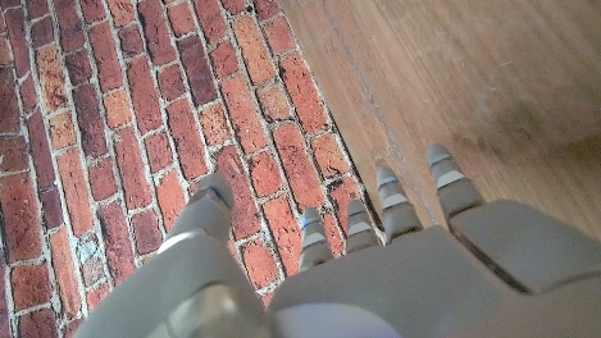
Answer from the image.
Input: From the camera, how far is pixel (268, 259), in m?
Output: 0.573
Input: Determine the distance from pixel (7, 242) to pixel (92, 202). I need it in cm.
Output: 19.2
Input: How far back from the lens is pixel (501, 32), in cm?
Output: 12.5
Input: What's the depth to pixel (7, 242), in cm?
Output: 65.7
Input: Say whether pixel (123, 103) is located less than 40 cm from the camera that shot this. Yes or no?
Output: no
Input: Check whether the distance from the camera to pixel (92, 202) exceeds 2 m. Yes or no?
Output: no
